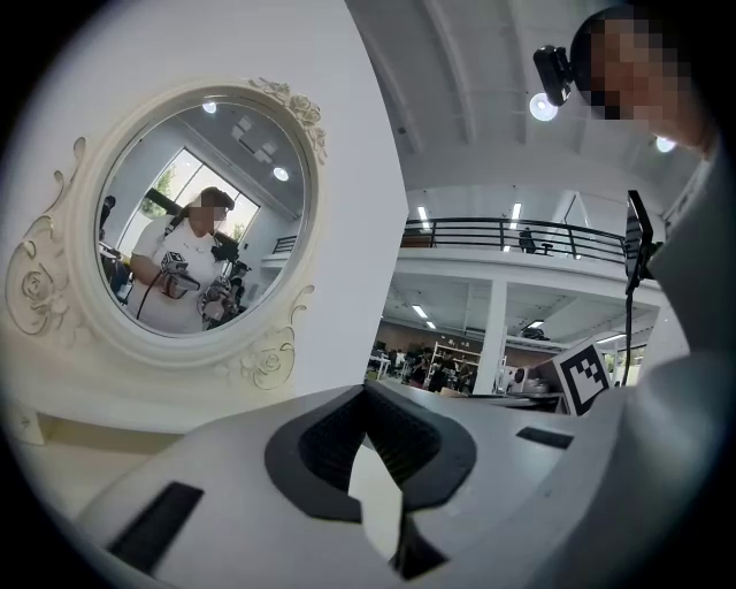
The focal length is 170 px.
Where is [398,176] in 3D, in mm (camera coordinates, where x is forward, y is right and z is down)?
(981, 192, -757)

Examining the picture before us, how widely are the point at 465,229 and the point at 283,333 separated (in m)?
3.738

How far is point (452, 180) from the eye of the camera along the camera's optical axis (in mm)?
3876

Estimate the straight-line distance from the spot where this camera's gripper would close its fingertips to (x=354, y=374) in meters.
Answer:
0.804

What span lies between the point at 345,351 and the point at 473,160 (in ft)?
17.391

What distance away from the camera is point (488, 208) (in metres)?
4.352

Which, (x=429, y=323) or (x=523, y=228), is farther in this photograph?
(x=429, y=323)

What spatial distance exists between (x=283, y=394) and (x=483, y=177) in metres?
5.556

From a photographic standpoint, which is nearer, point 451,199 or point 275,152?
point 275,152

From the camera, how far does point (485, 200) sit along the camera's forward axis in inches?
165.06

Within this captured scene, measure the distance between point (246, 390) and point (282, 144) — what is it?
2.062 feet

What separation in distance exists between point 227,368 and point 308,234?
15.21 inches

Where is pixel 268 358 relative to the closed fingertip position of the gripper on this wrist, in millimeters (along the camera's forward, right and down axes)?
(269, -254, 104)

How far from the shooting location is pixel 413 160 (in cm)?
393.3

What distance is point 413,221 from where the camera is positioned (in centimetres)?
355.2

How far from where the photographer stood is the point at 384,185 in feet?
2.715

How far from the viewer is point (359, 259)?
712 mm

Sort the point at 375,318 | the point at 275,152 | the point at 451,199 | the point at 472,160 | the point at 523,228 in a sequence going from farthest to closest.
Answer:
the point at 451,199 > the point at 472,160 > the point at 523,228 > the point at 375,318 > the point at 275,152

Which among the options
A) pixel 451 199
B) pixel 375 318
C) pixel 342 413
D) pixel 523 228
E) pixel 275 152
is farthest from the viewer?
pixel 451 199

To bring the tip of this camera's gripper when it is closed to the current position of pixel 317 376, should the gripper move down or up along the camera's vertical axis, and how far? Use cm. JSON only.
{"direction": "down", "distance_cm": 24.1}

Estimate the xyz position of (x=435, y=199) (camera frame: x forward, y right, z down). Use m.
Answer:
(4.844, 2.087, -2.972)

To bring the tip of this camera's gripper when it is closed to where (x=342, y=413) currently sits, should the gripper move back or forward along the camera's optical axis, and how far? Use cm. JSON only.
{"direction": "back", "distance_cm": 3.1}

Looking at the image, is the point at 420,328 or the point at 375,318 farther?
the point at 420,328

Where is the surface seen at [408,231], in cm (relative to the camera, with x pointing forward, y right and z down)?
(356.6, 86.7, -135.0)

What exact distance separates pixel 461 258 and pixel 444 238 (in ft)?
2.945

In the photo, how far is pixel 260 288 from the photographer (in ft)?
1.209

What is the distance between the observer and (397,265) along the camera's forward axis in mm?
3142
